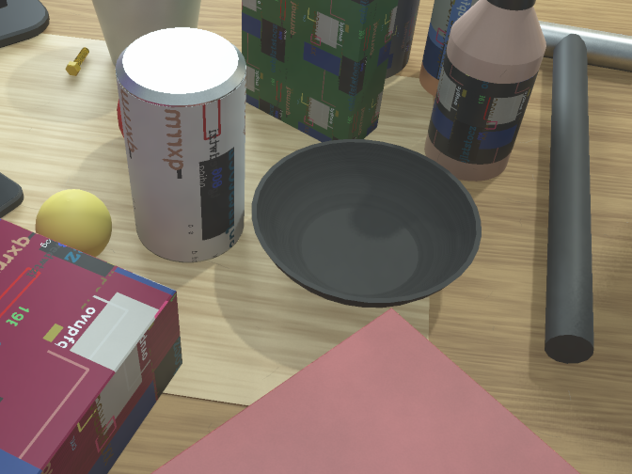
- Need depth of the hammer located at (574, 181) from the camera.
(A) 179.0cm
(B) 50.1cm
(C) 338.1cm
(D) 94.7cm
- (B)
- Not the pixel distance, the real one: how far is the hammer located at (574, 181) from the can located at (184, 141)?
(A) 25.2cm
(B) 15.2cm
(C) 42.0cm
- (A)
- How much farther away does point (343, 80) sit than the ball located at (75, 221)?
(A) 1.3cm
(B) 4.2cm
(C) 2.4cm
(D) 7.4cm
- (D)
